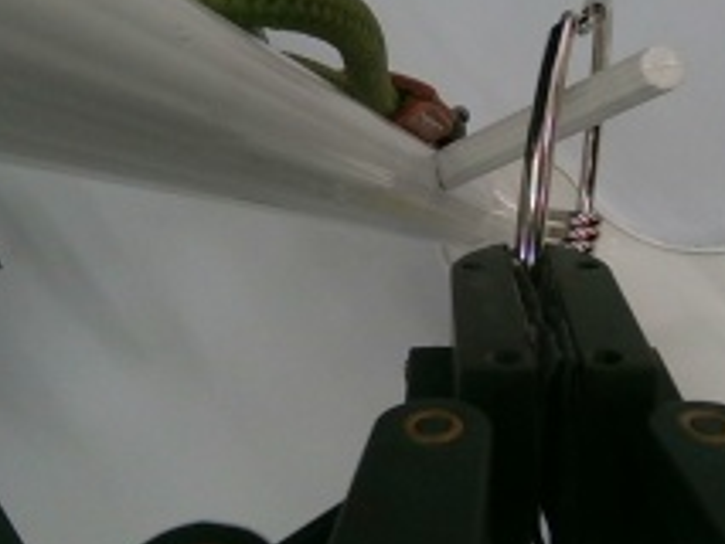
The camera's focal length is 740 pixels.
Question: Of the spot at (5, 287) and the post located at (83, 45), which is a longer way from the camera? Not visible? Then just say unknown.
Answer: The spot at (5, 287)

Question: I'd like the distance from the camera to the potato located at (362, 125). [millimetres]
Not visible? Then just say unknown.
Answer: unknown

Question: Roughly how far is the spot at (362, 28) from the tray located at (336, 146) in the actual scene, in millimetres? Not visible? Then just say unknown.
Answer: unknown

